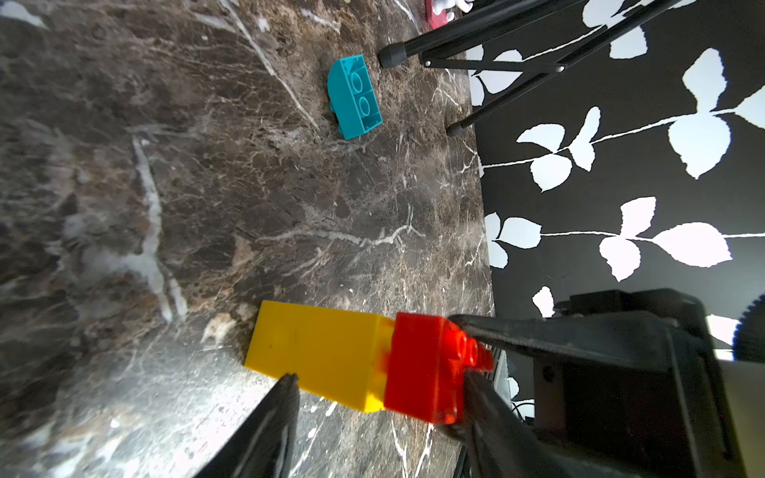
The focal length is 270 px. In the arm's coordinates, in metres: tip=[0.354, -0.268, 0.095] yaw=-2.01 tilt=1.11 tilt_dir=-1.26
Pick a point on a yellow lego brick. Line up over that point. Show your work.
Yellow lego brick: at (330, 345)
Going straight down, the gripper lands at: (376, 383)
Offset right in the image ≈ 0.001 m
Offset up in the image ≈ 0.009 m
Image right, in the arm's axes = (cos(yaw), sin(yaw)) = (cos(-2.01), sin(-2.01)) = (-0.425, -0.905)
Image up, in the arm's axes = (-sin(yaw), cos(yaw)) = (0.905, -0.425)
Move = offset right * image right + offset up * image up = 0.001 * (-0.425, -0.905) + 0.009 * (0.905, -0.425) = (0.008, -0.005) m
New position = tip + move = (0.354, -0.268) + (0.008, -0.005) = (0.362, -0.273) m
Distance to move = sqrt(0.008^2 + (-0.005)^2) = 0.009 m
Lined up before moving (within 0.02 m)? 0.009 < 0.02, so yes
